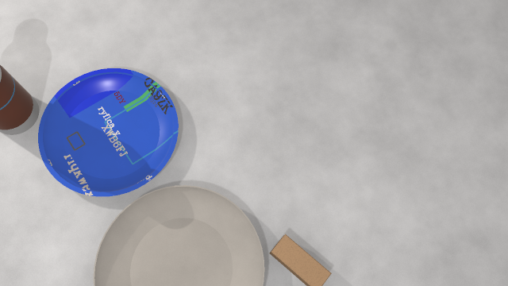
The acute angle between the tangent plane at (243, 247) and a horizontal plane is 24°.
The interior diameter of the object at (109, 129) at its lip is 0.128 metres.
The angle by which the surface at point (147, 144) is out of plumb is 90°.
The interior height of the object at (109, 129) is 0.011 metres.
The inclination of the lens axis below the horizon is 71°.
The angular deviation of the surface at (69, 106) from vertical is 62°.
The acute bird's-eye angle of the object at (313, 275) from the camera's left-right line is 40°.
